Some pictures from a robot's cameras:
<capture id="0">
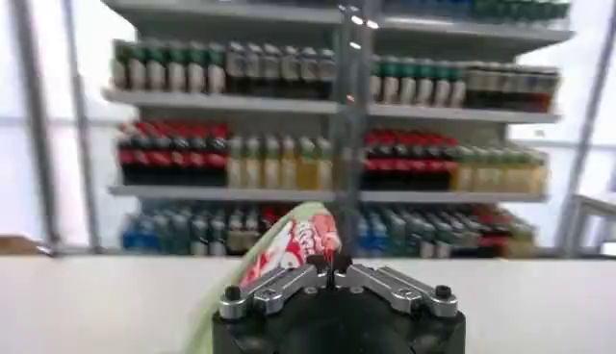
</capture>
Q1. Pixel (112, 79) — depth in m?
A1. I'd estimate 1.21 m.

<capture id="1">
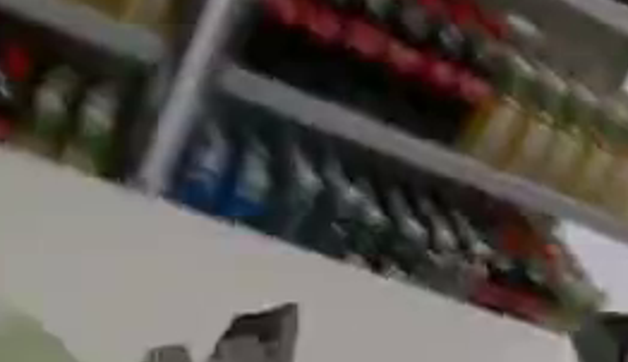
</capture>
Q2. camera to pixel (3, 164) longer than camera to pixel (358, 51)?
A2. No

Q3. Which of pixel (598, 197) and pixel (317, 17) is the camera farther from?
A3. I think pixel (598, 197).

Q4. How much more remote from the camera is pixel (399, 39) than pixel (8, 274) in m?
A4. Pixel (399, 39) sits 0.90 m further back.

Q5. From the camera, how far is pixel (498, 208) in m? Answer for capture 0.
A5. Pixel (498, 208) sits about 1.60 m away.

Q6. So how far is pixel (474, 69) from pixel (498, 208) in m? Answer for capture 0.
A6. Roughly 0.71 m.

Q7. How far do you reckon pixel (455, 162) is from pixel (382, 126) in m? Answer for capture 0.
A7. My estimate is 0.40 m.

